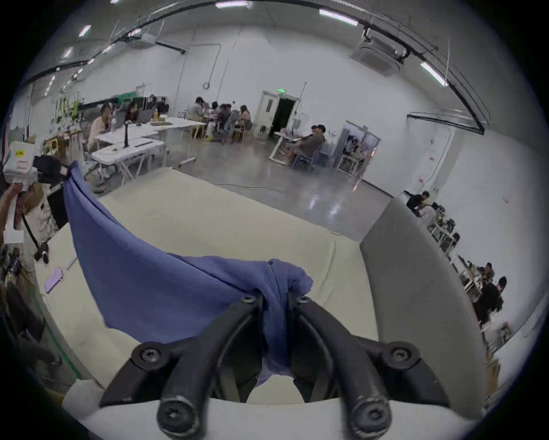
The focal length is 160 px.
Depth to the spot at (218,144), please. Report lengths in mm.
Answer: Somewhere near 4192 millimetres.
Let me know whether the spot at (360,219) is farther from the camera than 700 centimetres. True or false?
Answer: False
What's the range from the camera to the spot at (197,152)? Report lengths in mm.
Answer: About 3336 millimetres.
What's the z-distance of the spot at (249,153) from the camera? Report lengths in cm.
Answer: Close to 425.1 centimetres.
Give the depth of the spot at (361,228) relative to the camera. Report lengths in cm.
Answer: 284.2 centimetres, roughly.
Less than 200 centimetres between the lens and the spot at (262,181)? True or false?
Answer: False
